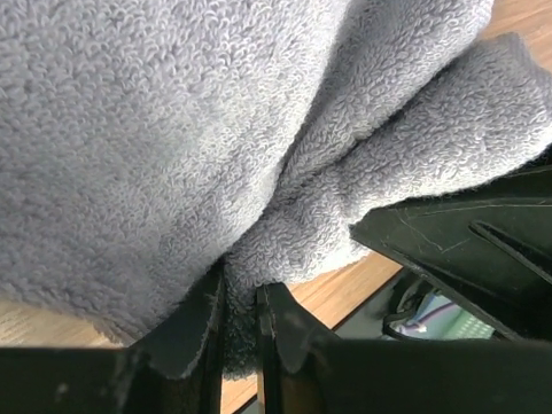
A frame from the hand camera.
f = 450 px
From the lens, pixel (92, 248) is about 9 cm away.
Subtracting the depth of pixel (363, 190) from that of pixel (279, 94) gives -2 cm.
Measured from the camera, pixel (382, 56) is 12 cm away.
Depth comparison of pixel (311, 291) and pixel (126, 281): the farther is pixel (311, 291).
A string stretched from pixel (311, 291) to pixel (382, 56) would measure 15 cm.
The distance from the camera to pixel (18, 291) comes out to 9 cm.
